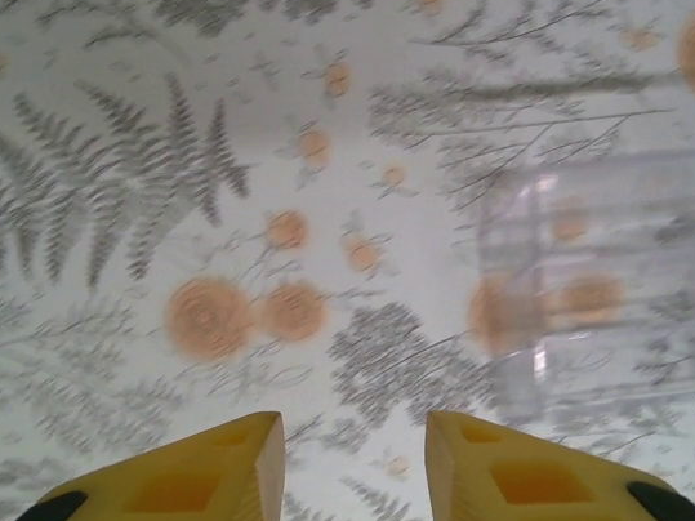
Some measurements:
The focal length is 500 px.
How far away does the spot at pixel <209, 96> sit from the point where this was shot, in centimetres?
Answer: About 24.3 centimetres.
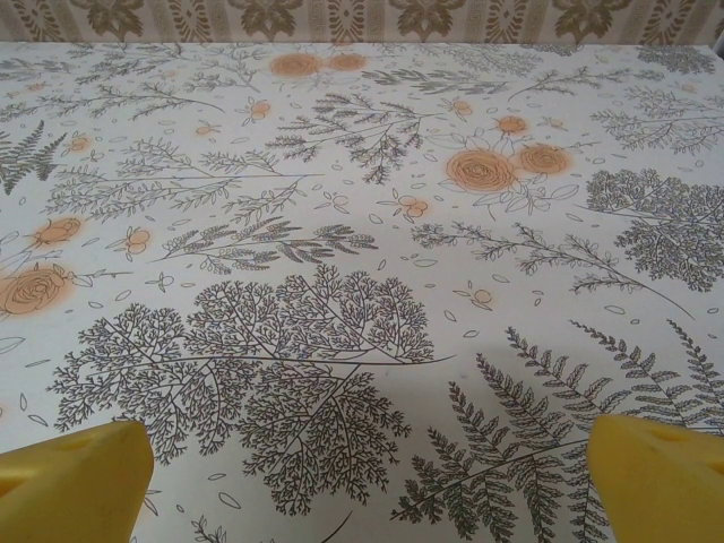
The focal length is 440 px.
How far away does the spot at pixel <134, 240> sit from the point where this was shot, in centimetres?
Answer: About 22.7 centimetres.
